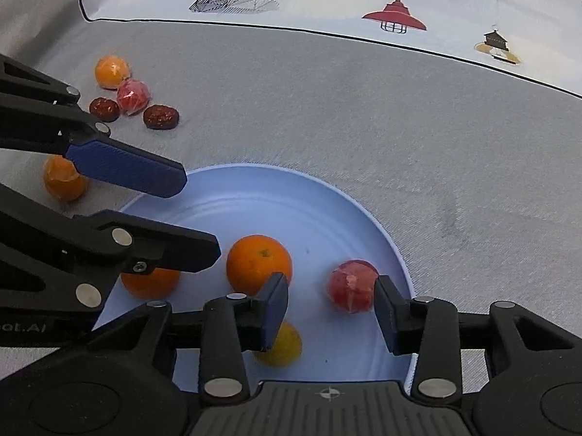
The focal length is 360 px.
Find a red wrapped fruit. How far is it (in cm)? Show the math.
Position in the image: (352, 286)
Edge pixels: (345, 312), (357, 259)
Size in pixels = √((357 - 345)² + (312 - 259)²) = 54 px
Actual size ≈ 3.0 cm
Distance from the camera = focal length × actual size / size in pixels = 360 × 3.0 / 54 = 20.0 cm
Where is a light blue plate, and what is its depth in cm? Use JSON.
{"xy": [247, 197], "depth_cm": 23.9}
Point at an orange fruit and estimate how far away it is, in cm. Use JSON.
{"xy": [112, 71], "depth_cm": 30.4}
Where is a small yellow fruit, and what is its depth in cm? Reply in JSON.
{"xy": [286, 345], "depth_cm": 17.6}
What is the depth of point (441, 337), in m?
0.076
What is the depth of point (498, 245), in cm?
24.0
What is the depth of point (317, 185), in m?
0.232
